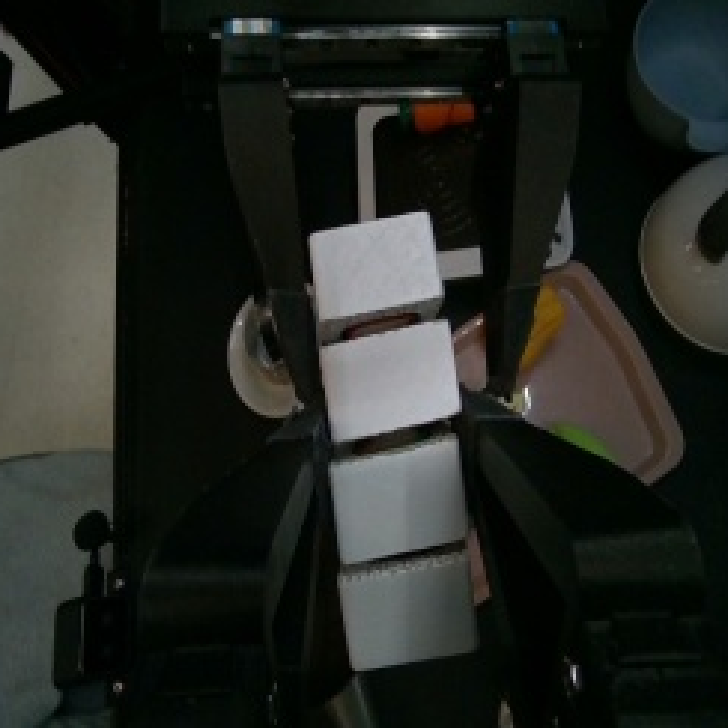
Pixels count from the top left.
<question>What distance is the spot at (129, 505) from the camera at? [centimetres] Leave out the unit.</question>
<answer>40.3</answer>
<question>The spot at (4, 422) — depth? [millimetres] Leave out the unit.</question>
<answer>1254</answer>
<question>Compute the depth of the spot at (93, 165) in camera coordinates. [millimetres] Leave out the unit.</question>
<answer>1452</answer>
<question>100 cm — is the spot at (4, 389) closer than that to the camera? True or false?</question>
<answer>false</answer>
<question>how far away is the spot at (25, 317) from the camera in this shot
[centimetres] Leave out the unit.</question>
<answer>133.0</answer>
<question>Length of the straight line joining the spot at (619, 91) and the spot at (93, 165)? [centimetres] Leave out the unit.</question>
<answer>151.5</answer>
